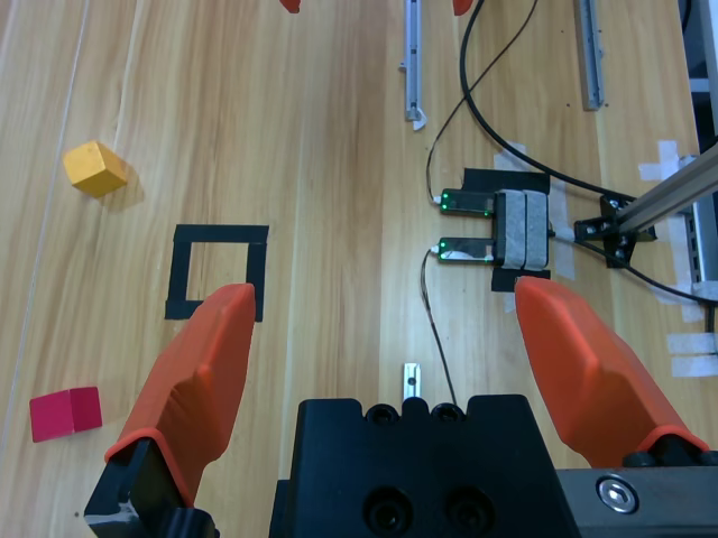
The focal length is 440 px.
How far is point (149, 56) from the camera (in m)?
0.523
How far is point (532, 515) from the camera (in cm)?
6.1
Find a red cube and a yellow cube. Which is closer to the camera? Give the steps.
Red cube: pixel (61, 414), depth ≈ 39.8 cm
Yellow cube: pixel (95, 170), depth ≈ 45.1 cm
Comparison: 39.8 < 45.1
Answer: red cube
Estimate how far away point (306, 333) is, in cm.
43.8
